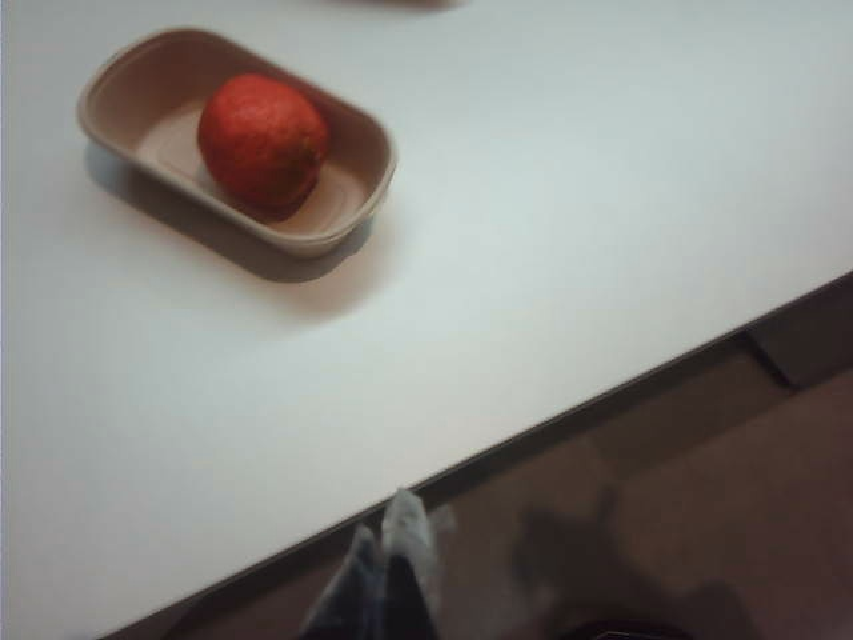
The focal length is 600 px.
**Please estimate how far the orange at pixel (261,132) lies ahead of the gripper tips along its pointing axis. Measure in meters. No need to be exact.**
0.29m

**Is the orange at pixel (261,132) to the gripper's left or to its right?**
left

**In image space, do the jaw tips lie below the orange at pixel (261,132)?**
yes

